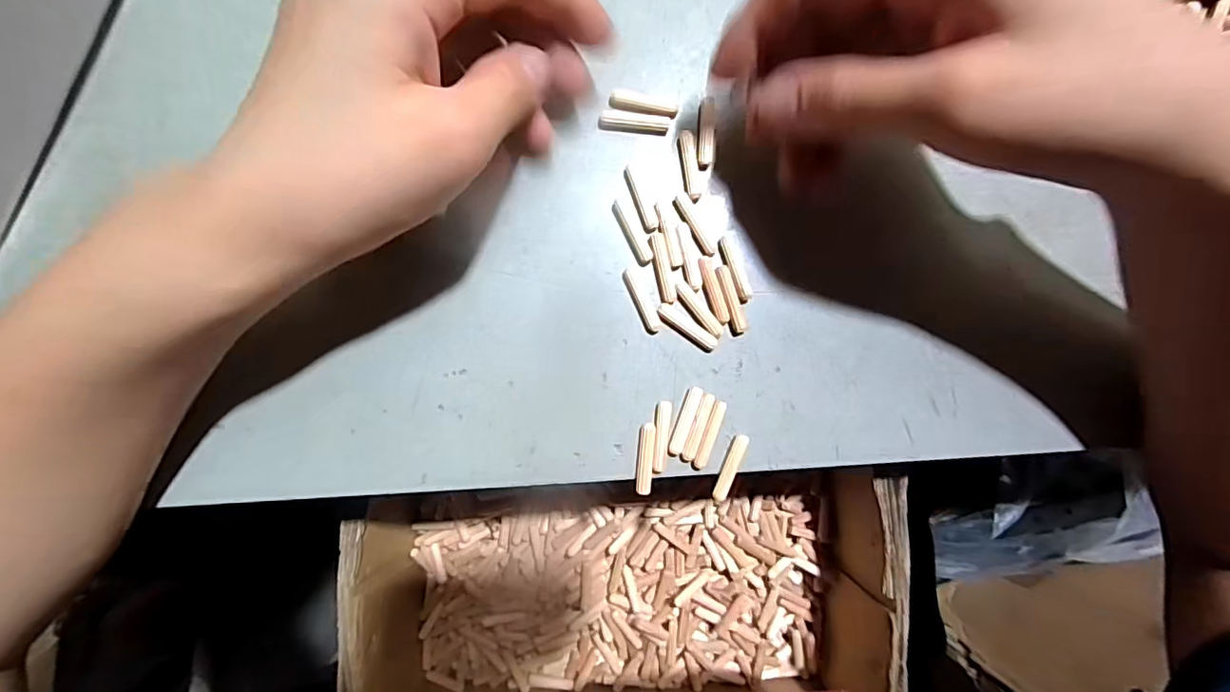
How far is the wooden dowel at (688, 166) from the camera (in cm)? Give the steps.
Edges: (684, 129), (696, 202)
True span ≈ 3.2 cm
Span in pixels = sqrt((696 - 684)^2 + (202 - 129)^2) = 74 px
Focal length ≈ 540 px
Depth = focal length * true span / span in pixels = 540 * 3.2 / 74 = 23.4 cm
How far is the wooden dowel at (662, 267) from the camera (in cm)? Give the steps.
Edges: (656, 232), (668, 303)
True span ≈ 3.1 cm
Span in pixels = sqrt((668 - 656)^2 + (303 - 232)^2) = 72 px
Depth = focal length * true span / span in pixels = 540 * 3.1 / 72 = 23.2 cm
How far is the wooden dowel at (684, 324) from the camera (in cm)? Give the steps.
Edges: (658, 307), (714, 348)
True span ≈ 3.0 cm
Span in pixels = sqrt((714 - 658)^2 + (348 - 307)^2) = 69 px
Depth = focal length * true span / span in pixels = 540 * 3.0 / 69 = 23.5 cm
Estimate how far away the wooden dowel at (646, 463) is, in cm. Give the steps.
Edges: (648, 422), (642, 496)
True span ≈ 3.1 cm
Span in pixels = sqrt((648 - 642)^2 + (496 - 422)^2) = 74 px
Depth = focal length * true span / span in pixels = 540 * 3.1 / 74 = 22.6 cm
